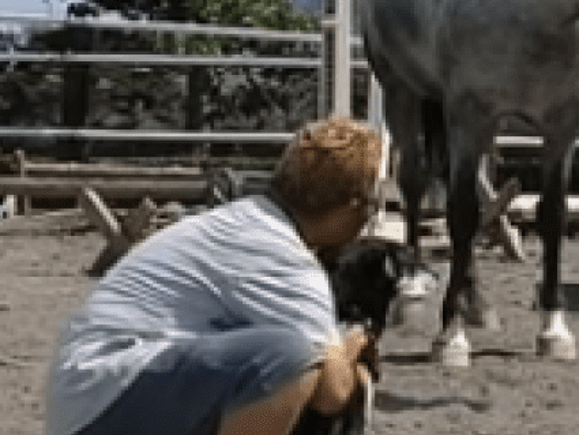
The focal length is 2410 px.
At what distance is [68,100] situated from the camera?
19486mm

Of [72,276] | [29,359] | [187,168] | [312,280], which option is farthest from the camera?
[187,168]

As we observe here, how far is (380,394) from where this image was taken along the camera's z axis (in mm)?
8466

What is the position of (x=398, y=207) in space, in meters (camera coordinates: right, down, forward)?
(0.69, -0.06, 15.29)

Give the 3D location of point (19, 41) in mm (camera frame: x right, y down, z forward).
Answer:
(-2578, -1685, 23314)

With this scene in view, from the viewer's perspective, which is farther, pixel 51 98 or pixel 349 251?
pixel 51 98

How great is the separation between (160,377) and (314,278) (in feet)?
1.40

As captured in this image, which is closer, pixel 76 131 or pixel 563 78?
pixel 563 78

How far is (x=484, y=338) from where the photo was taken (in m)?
10.2

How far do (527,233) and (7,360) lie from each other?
711cm

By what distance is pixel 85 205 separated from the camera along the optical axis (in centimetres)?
1439

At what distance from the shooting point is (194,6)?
34.2 meters

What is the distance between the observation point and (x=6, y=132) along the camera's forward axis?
1817 cm

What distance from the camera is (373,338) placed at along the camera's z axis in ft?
20.1

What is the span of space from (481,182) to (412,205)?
59 cm

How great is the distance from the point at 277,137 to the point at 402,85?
6.98 metres

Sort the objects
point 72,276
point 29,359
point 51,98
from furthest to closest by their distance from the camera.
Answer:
point 51,98 > point 72,276 > point 29,359

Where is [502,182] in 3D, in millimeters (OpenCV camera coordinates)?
(1587, -264, 17996)

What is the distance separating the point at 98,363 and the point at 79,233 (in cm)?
974

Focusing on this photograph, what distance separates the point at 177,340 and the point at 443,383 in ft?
10.3

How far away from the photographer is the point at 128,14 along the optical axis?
38879 mm

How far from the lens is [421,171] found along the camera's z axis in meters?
11.2

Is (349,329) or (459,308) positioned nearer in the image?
(349,329)
